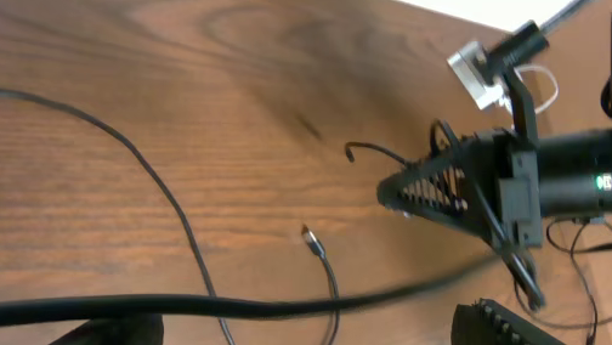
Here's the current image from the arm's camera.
[INFO] the spot at pixel 49,214 observed depth (cm): 31.9
[INFO] the spot at pixel 232,117 observed depth (cm): 43.7
[INFO] the spot at pixel 483,292 observed depth (cm): 61.2
[INFO] the spot at pixel 213,211 observed depth (cm): 39.7
